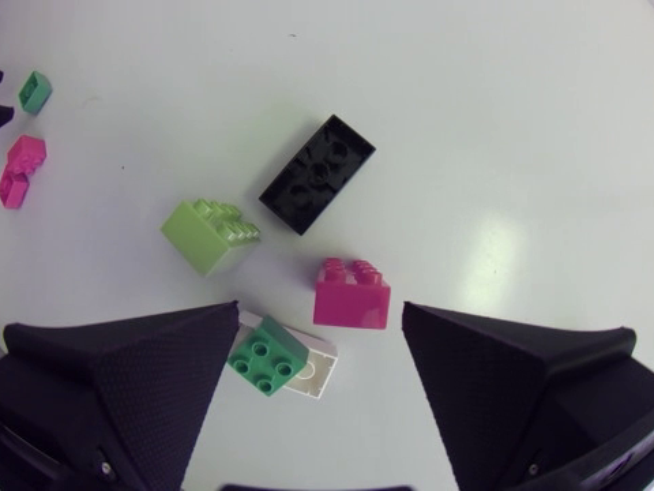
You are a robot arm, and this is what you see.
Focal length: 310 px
Behind the green brick at pixel (266, 362), at a greater camera distance, sits the white plate brick at pixel (314, 378), by 0.023 m.
The point at (305, 156) sits 0.165 m from the camera.
The actual distance between the red brick at pixel (353, 293) and the lime brick at pixel (211, 235) is close to 0.064 m.
The range from the camera to the red brick at pixel (353, 293) is 0.126 m.
Between the lime brick at pixel (211, 235) and the point at (259, 478), the more distant from the lens is the point at (259, 478).
When the point at (502, 72) and the point at (260, 382) are compared by distance to the camera, the closer is the point at (260, 382).
The image puts the black brick at pixel (319, 171) at a depth of 0.166 m.
